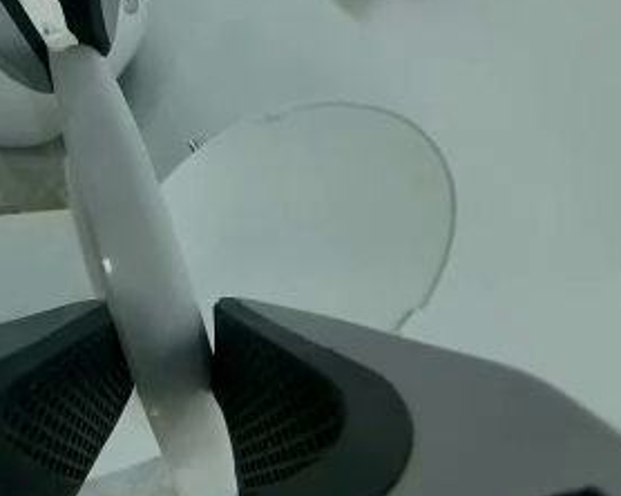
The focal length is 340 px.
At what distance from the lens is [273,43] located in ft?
2.299

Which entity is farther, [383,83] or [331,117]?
[383,83]

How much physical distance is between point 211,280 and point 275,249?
0.104 meters

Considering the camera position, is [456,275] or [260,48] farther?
[260,48]

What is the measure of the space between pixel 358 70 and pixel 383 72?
51mm

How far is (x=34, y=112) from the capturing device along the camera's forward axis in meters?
0.605

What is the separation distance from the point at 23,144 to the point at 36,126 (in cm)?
10.1

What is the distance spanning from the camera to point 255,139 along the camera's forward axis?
0.431 metres

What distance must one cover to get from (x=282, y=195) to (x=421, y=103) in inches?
13.83

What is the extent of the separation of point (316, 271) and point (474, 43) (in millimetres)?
479

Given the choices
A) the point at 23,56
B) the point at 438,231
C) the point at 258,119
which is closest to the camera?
the point at 23,56

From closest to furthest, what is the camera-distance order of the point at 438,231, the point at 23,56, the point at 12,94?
1. the point at 23,56
2. the point at 438,231
3. the point at 12,94

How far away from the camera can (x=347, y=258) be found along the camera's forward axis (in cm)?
41.6

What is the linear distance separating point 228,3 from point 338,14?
1.092 ft

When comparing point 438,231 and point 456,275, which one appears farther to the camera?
point 456,275

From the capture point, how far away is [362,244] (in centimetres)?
41.0

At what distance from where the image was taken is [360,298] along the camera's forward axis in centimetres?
41.1

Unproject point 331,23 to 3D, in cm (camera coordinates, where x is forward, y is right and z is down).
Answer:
(63.3, 7.6, -46.0)

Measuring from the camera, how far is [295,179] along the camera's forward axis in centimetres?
42.7

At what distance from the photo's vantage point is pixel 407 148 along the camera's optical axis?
384mm

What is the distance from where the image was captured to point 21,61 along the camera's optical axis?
0.080 m

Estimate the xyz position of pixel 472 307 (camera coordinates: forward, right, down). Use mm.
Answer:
(639, 285, 111)

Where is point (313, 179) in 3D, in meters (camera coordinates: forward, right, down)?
(0.421, 0.006, -0.081)
